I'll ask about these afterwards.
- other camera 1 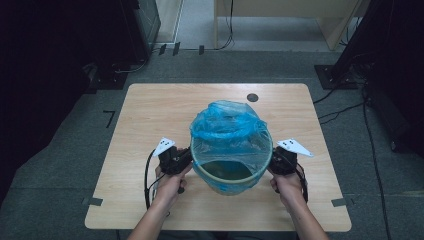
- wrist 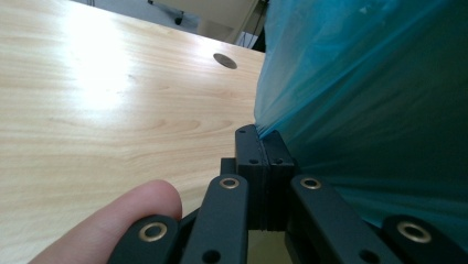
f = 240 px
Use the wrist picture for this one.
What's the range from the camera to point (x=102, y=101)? Its depth is about 233 millimeters.
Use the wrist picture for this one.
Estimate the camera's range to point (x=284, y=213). Around 83 millimeters.
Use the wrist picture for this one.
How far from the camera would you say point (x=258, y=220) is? 84 millimeters from the camera.
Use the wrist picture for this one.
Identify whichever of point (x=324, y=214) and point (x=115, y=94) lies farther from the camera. Point (x=115, y=94) is farther.
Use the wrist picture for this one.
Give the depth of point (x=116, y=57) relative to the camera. I'd estimate 295 millimeters.
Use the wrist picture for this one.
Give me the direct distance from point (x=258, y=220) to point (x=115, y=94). Around 222 millimeters.
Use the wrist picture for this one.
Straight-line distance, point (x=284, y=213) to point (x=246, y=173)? About 19 millimeters apart.
